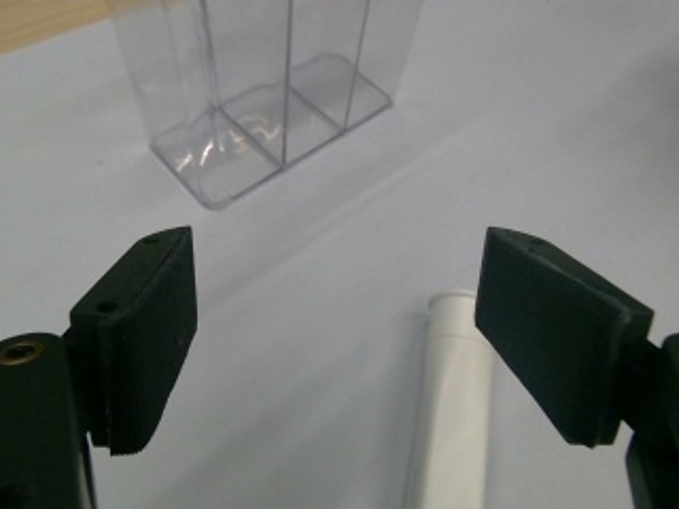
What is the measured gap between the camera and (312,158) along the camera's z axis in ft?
0.77

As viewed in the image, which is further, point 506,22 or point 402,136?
point 506,22

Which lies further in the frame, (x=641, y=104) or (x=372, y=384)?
(x=641, y=104)

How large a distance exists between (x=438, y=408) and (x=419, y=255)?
0.07m

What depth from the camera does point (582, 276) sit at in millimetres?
81

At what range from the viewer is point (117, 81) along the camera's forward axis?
24.8 cm

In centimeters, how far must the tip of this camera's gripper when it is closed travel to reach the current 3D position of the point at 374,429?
7.8

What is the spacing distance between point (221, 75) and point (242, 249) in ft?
0.24

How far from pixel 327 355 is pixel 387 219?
2.86 inches

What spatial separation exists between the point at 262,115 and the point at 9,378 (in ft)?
0.48

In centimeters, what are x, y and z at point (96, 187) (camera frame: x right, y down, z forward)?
(-11.4, -3.1, 20.8)

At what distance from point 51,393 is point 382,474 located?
0.421 ft

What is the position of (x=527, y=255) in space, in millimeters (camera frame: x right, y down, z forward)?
(35, 0, 90)

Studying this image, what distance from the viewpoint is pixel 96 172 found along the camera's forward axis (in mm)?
213

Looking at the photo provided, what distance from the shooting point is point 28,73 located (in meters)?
0.24

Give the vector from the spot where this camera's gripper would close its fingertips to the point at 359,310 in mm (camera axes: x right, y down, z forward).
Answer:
(6, 16, 77)

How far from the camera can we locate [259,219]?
0.21 metres

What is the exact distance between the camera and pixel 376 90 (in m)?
0.24

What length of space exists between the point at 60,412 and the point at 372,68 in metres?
0.20

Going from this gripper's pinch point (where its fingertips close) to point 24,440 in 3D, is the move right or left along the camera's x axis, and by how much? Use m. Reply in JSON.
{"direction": "left", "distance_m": 0.038}

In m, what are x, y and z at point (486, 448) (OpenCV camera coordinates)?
(0.051, 0.068, 0.164)

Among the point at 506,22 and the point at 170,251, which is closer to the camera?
the point at 170,251

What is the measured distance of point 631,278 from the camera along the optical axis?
0.716 ft

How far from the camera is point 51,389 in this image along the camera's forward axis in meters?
0.06

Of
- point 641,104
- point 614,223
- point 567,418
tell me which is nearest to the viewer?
point 567,418

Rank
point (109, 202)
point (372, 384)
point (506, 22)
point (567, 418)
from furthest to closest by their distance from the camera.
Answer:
point (506, 22)
point (109, 202)
point (372, 384)
point (567, 418)

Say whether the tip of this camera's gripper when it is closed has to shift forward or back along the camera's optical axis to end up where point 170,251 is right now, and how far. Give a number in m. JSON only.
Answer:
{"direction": "back", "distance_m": 0.027}
